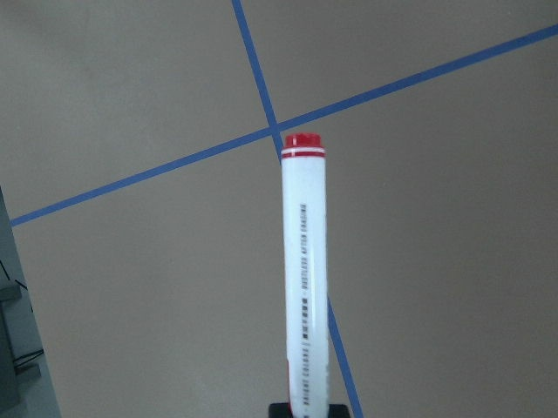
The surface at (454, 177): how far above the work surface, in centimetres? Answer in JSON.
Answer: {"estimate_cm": 0.0}
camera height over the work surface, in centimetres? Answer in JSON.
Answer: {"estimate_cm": 45.4}
